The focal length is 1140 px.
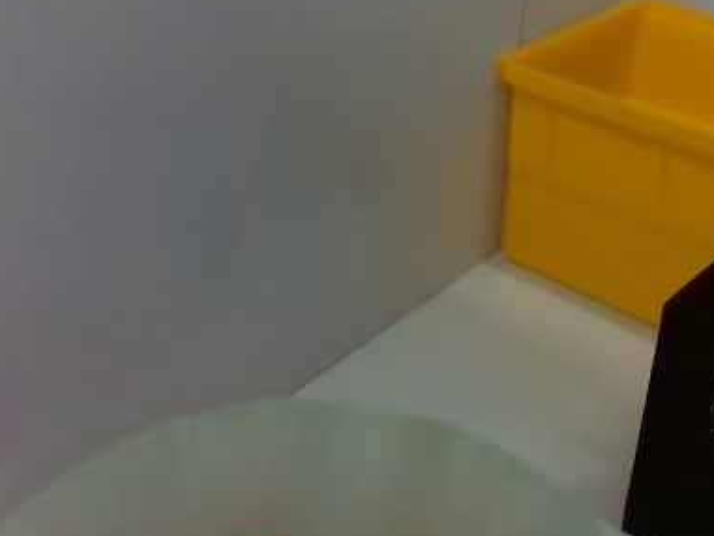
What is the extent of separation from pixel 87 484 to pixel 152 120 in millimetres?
125

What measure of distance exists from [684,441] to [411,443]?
9.9 centimetres

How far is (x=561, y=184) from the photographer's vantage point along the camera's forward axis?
22.27 inches

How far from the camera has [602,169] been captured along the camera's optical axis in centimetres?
54.2

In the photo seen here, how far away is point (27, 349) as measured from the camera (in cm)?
38.8

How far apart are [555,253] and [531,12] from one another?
125 mm

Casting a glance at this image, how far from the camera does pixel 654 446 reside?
1.395 feet

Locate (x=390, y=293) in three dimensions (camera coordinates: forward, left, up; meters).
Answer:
(0.557, -0.016, -0.012)

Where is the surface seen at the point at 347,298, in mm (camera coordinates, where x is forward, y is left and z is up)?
(530, 4, -14)

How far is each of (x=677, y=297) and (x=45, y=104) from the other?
22.2 centimetres

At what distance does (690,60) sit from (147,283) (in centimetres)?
35.1

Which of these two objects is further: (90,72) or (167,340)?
(167,340)

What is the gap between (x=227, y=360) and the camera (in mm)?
475

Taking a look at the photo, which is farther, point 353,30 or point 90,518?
point 353,30

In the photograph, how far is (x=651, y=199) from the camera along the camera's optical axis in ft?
1.74

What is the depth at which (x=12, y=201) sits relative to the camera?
0.36 metres

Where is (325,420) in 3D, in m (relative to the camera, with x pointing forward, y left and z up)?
(0.428, 0.012, -0.057)

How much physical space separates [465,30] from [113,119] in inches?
8.02

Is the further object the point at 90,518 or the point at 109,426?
the point at 109,426

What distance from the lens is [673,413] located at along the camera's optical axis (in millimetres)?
413

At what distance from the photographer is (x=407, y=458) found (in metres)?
0.42

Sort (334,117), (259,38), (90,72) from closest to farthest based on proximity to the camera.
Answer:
(90,72) → (259,38) → (334,117)

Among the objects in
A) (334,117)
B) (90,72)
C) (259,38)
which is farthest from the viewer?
(334,117)
